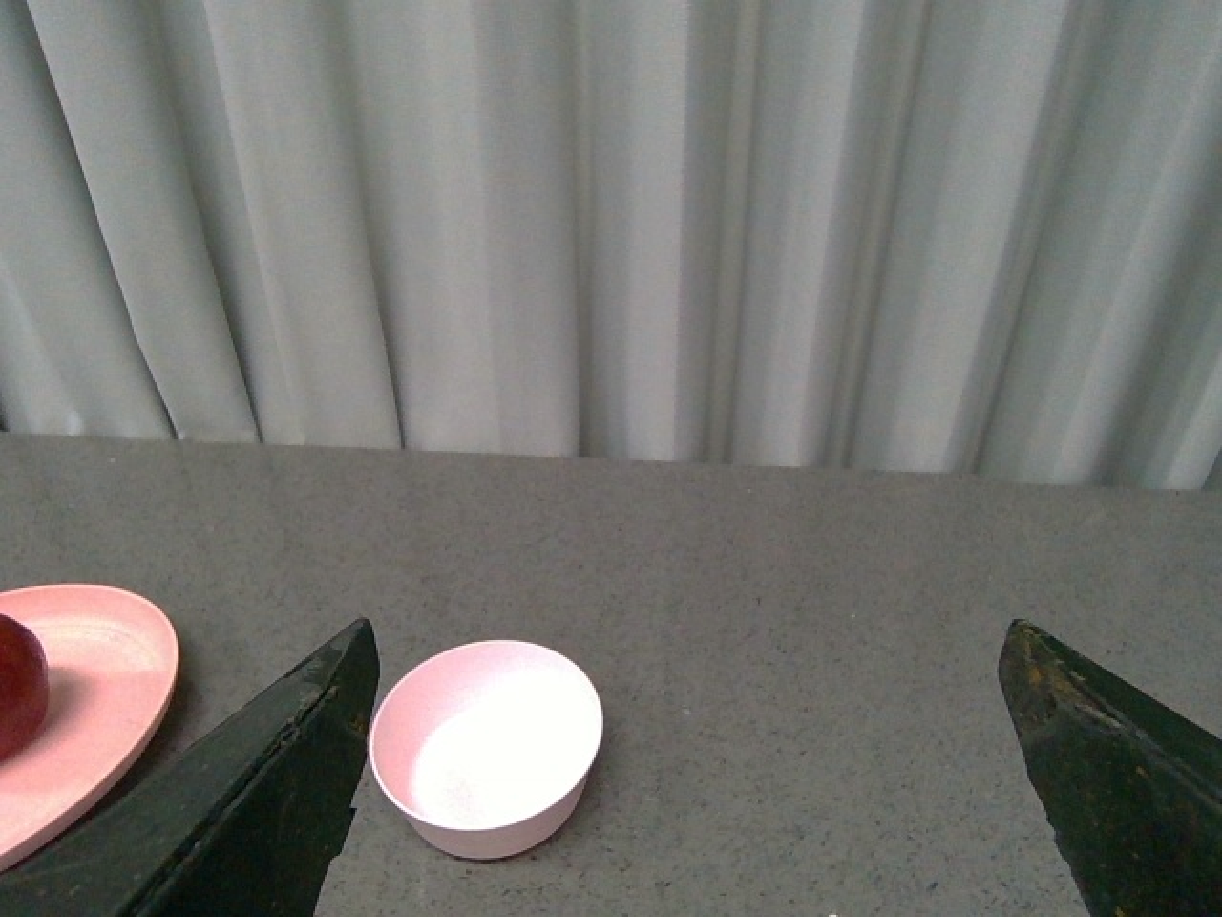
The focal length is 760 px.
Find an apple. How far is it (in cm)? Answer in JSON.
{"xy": [16, 690], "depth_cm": 41.6}
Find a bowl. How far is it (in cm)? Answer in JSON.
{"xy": [487, 747], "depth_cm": 44.1}
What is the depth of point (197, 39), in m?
0.581
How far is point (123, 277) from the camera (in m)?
0.656
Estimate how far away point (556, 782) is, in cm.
41.7
